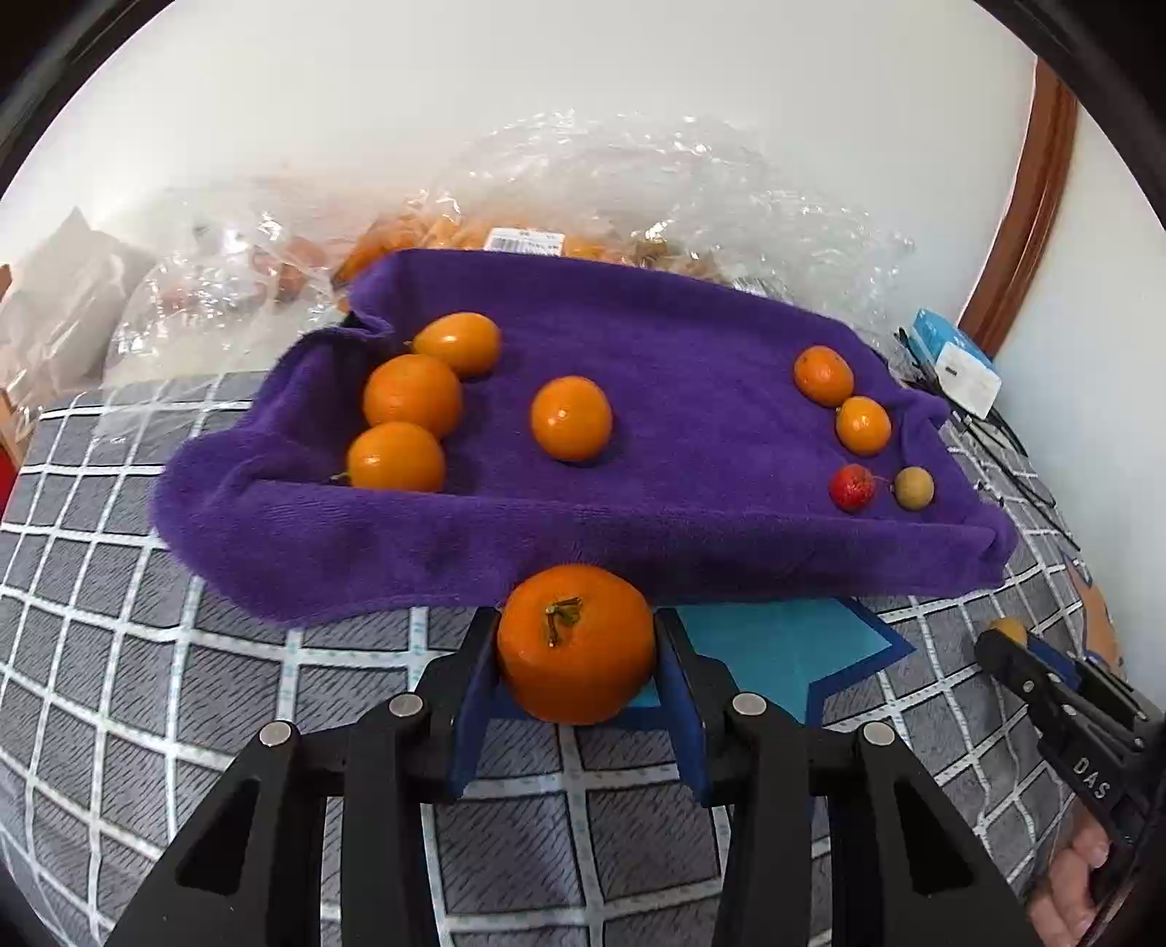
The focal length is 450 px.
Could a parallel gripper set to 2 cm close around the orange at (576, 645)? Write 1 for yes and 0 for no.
0
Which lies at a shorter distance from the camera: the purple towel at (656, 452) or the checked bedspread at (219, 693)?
The checked bedspread.
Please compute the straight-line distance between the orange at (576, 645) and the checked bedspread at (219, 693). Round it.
About 11 cm.
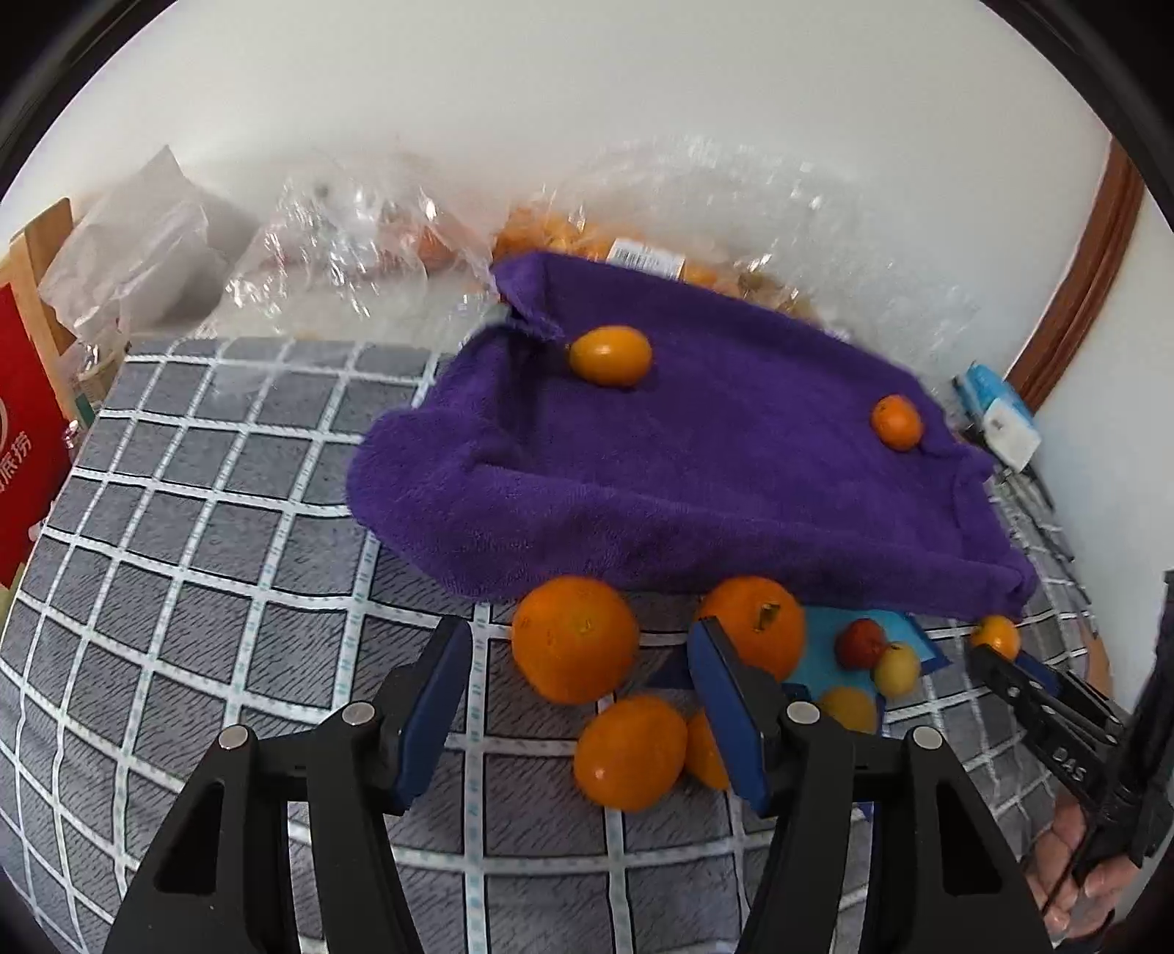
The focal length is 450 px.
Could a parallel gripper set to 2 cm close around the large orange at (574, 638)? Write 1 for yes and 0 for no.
0
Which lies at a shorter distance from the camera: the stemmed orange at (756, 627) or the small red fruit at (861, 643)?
The stemmed orange.
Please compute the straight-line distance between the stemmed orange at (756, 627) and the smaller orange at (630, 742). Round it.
About 5 cm.
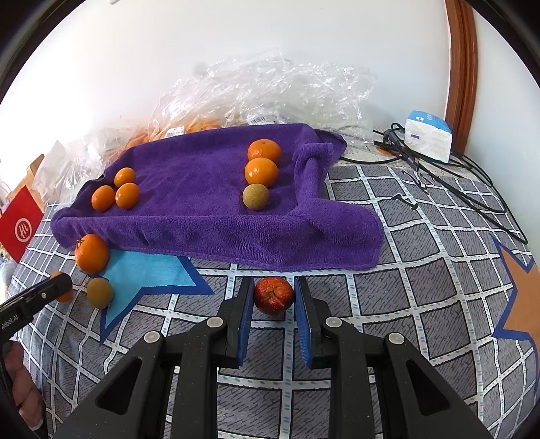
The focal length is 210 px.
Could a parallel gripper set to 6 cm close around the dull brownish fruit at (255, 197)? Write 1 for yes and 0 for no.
1
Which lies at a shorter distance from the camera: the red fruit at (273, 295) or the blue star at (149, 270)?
The red fruit.
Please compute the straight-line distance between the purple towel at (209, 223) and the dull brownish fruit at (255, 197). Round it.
About 6 cm.
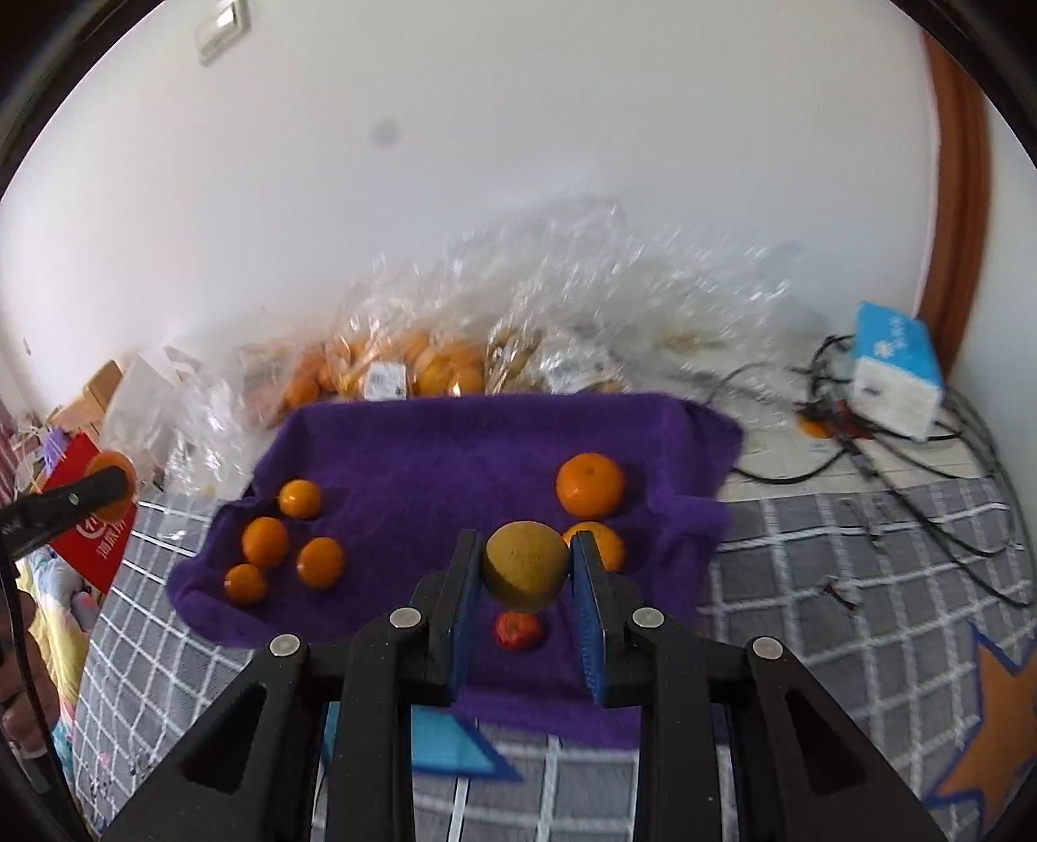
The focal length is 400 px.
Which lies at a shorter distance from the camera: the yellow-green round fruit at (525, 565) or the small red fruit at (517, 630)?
The yellow-green round fruit.
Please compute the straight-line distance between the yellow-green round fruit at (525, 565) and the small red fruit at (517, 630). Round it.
About 10 cm.
